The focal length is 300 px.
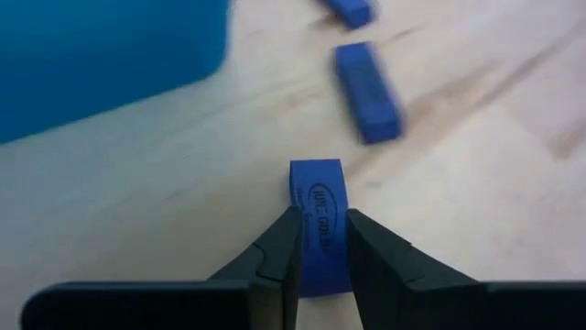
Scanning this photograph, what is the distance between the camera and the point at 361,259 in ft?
0.272

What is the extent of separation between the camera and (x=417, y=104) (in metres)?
0.144

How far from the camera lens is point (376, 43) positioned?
6.10 inches

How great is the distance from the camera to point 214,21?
10.9 cm

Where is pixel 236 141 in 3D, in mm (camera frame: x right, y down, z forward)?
(-25, -11, 126)

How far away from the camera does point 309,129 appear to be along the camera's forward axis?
132 millimetres

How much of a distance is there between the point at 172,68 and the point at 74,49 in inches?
1.34

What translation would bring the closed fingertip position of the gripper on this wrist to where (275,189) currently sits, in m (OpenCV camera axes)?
(-0.018, -0.010, 0.011)

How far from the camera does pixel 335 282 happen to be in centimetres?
9.9

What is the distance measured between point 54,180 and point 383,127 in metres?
0.134

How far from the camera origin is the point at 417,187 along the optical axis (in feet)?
0.422

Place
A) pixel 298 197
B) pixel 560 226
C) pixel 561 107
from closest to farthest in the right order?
pixel 298 197 → pixel 560 226 → pixel 561 107

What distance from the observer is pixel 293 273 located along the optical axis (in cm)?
7.6

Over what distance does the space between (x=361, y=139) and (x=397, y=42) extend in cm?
6.4

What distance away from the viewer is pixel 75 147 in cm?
11.7

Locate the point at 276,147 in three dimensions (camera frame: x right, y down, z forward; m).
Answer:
(-0.008, -0.009, 0.128)

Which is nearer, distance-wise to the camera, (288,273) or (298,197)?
(288,273)

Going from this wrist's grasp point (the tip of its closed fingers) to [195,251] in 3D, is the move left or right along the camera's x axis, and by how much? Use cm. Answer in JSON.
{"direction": "left", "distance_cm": 4.7}

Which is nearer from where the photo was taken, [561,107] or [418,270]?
[418,270]

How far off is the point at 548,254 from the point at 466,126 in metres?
0.064

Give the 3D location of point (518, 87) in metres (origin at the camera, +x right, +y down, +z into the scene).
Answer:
(0.119, -0.043, 0.156)

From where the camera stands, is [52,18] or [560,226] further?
[560,226]

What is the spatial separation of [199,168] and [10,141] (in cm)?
7.4

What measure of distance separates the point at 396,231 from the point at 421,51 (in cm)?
9.8

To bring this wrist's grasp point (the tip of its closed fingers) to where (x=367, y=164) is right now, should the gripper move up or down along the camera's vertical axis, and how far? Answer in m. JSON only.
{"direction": "up", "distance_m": 0.021}

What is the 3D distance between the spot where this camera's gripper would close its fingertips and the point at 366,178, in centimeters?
3.1

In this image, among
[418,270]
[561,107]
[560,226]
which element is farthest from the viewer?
[561,107]
